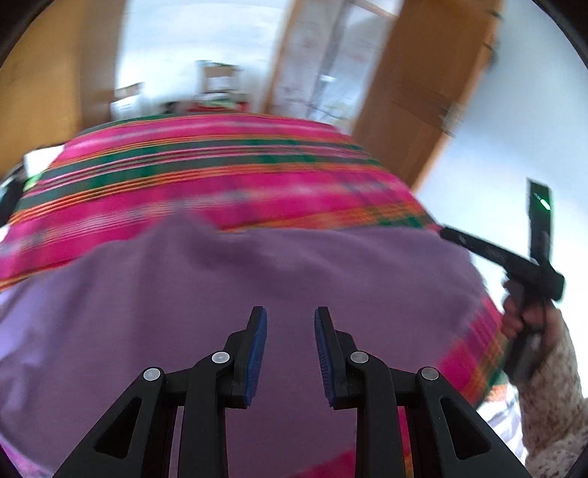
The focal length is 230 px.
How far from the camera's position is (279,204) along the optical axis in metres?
0.300

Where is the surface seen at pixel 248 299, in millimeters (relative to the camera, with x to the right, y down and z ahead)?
(-36, 47, 175)

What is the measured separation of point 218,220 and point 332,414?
22.2cm

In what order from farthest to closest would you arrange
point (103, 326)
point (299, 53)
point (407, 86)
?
1. point (299, 53)
2. point (407, 86)
3. point (103, 326)

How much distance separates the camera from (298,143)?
1.543 feet

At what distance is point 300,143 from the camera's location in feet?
1.567

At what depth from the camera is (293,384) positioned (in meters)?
0.142

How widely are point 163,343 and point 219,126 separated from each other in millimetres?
459

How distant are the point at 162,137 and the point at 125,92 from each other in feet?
3.711

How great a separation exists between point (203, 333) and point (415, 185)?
4.184 feet

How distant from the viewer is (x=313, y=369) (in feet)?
0.498

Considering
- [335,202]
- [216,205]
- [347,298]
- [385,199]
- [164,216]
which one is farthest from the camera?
[385,199]

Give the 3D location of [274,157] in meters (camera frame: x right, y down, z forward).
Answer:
(-0.035, -0.145, 0.393)

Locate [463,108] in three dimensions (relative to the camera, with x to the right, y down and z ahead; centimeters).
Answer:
(81.0, -64.7, 76.0)

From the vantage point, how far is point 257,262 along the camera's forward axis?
19.3 centimetres

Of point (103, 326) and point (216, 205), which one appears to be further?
point (216, 205)

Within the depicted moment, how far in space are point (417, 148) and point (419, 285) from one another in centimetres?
115.6

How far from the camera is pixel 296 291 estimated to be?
0.189 metres

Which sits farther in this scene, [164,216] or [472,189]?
[472,189]

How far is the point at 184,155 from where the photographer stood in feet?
1.104

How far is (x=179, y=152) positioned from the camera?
1.110 feet

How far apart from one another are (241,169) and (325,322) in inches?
11.69

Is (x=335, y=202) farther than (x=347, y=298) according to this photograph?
Yes
